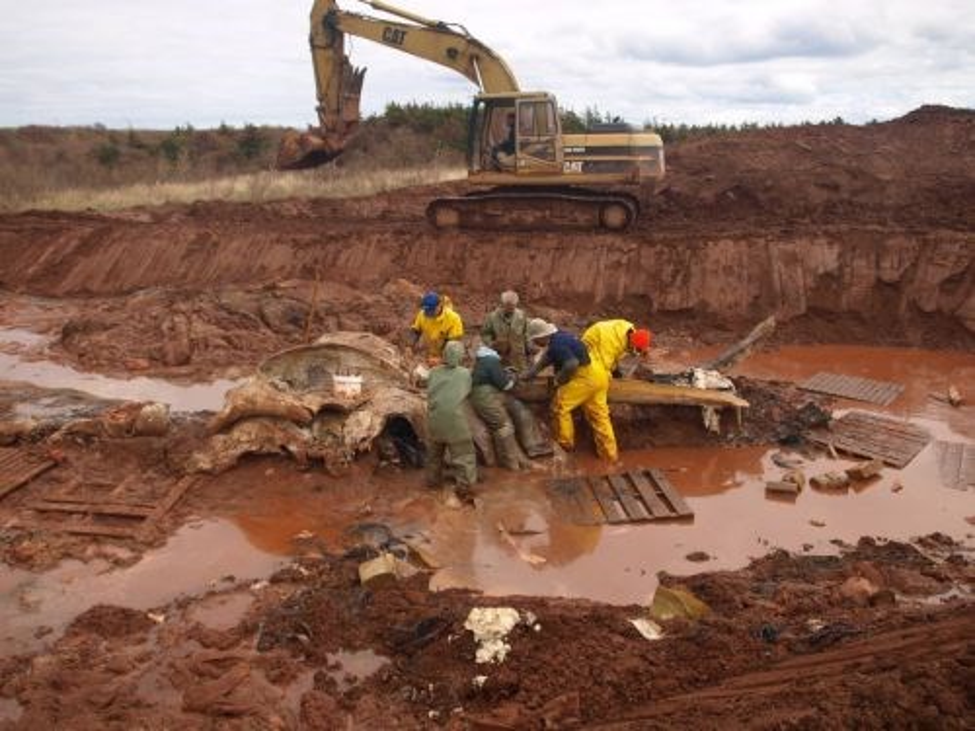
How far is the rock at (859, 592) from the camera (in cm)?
588.3
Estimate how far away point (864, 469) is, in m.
8.430
